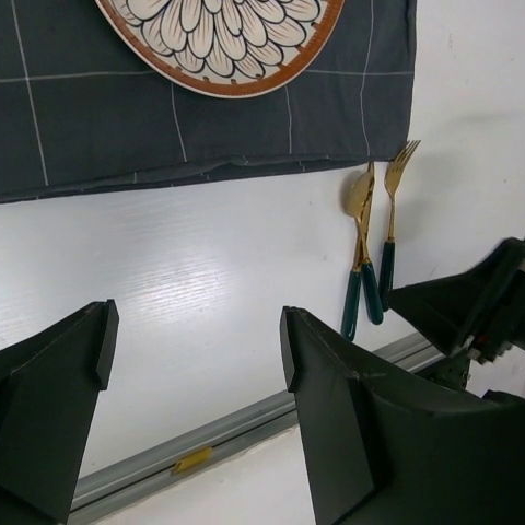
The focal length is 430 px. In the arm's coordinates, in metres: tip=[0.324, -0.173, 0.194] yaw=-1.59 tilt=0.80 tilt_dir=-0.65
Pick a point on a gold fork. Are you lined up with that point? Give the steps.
Gold fork: at (394, 172)
Where the gripper would land if lowered straight down: (73, 231)
Gap right in the picture ~ 0.324 m
Gap up in the picture ~ 0.033 m
Picture right, in the arm's axes = (cos(yaw), sin(yaw)) = (cos(-1.59), sin(-1.59)) = (-0.019, -1.000)
Picture up, in the arm's axes = (-sin(yaw), cos(yaw)) = (1.000, -0.019)
Move = gap right * picture right + gap up * picture up = 0.324 * (-0.019, -1.000) + 0.033 * (1.000, -0.019) = (0.027, -0.325) m
Goal = tip + move = (0.324, -0.173) + (0.027, -0.325) = (0.351, -0.498) m
Distance to move = sqrt(0.027**2 + (-0.325)**2) = 0.326 m
Lined up (within 0.02 m)? 0.326 >= 0.02, so no
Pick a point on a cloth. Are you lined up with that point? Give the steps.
Cloth: at (0, 101)
Where the gripper would land if lowered straight down: (73, 231)
Gap right in the picture ~ -0.039 m
Gap up in the picture ~ 0.083 m
Picture right, in the arm's axes = (cos(yaw), sin(yaw)) = (cos(-1.59), sin(-1.59)) = (-0.019, -1.000)
Picture up, in the arm's axes = (-sin(yaw), cos(yaw)) = (1.000, -0.019)
Move = gap right * picture right + gap up * picture up = -0.039 * (-0.019, -1.000) + 0.083 * (1.000, -0.019) = (0.084, 0.037) m
Goal = tip + move = (0.324, -0.173) + (0.084, 0.037) = (0.408, -0.136) m
Distance to move = sqrt(0.084**2 + 0.037**2) = 0.092 m
Lined up (within 0.02 m)? 0.092 >= 0.02, so no
